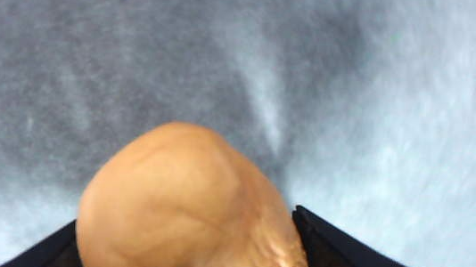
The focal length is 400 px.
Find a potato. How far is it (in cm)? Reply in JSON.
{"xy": [195, 246], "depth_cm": 9.0}
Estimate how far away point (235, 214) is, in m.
0.09
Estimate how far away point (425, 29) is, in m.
0.14
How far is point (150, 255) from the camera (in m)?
0.09
